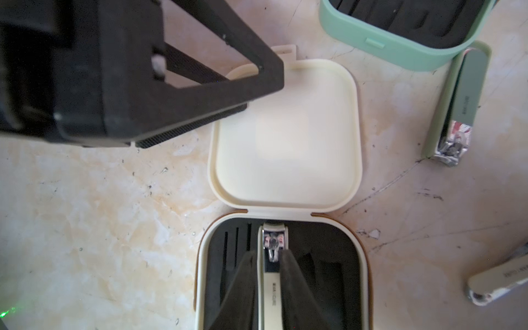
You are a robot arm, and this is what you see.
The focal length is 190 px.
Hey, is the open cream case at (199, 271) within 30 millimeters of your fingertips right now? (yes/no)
No.
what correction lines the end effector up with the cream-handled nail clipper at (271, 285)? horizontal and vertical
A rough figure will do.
5 millimeters right; 27 millimeters down.
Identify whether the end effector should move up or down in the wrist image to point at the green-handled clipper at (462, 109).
Up.
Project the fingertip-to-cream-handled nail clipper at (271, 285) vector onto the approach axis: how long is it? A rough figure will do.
Roughly 9 millimeters.
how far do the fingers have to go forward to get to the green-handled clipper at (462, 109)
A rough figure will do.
Roughly 61 millimeters.
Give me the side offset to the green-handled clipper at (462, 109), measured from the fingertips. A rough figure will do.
129 millimeters right.
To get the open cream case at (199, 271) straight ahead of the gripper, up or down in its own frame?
Down.
